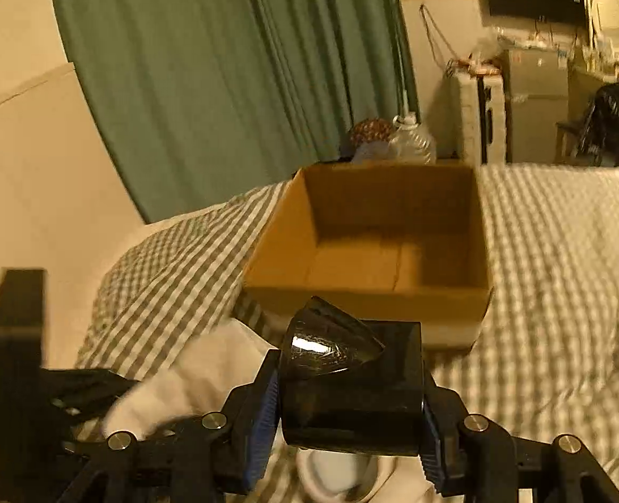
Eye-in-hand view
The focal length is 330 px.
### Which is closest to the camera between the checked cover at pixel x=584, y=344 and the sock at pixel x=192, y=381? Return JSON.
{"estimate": "sock"}

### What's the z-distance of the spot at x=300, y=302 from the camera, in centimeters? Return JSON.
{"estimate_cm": 28.7}

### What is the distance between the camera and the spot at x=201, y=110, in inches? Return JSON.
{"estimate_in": 50.8}

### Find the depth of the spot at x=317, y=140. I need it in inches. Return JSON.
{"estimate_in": 93.3}

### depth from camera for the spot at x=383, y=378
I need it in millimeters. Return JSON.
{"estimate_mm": 92}

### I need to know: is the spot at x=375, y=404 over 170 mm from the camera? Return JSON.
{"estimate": false}

